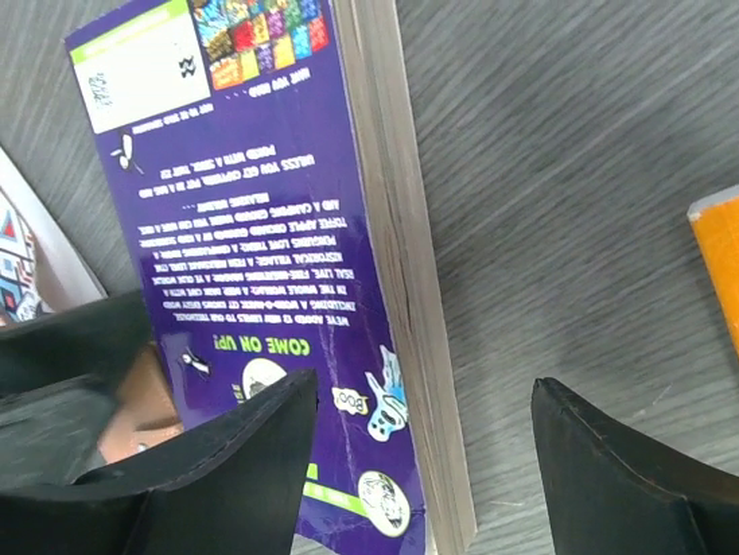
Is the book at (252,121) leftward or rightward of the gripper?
left

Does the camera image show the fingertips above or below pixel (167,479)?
above

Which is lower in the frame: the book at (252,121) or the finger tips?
the finger tips

